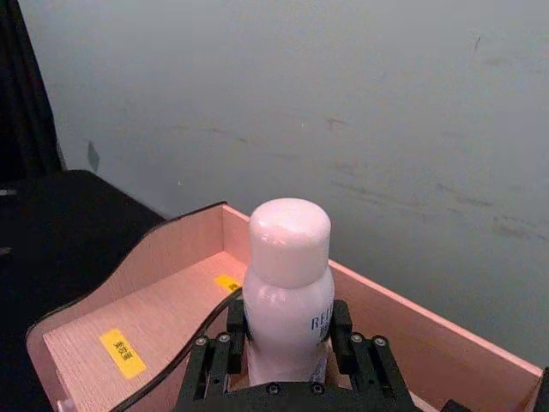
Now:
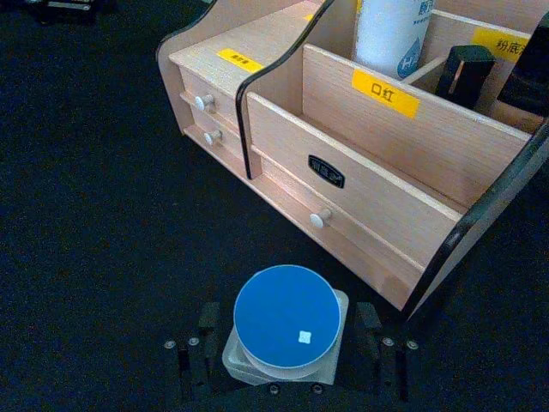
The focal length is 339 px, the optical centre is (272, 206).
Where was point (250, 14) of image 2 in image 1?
[157, 274]
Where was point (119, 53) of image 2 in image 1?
[33, 269]
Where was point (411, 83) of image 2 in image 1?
out of view
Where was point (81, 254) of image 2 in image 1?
out of view
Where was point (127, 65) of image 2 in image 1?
[34, 287]
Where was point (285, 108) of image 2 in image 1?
out of view
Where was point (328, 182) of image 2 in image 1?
out of view
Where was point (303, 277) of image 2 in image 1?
out of view
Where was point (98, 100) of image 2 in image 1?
out of view
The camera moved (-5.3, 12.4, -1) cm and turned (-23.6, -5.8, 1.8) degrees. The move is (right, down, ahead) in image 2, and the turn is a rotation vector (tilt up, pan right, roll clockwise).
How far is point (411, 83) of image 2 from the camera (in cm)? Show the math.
Match in image 1: out of view, so can't triangulate
Depth ≈ 21.7 cm
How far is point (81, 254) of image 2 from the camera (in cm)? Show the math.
Match in image 1: out of view, so can't triangulate
Depth ≈ 26.7 cm
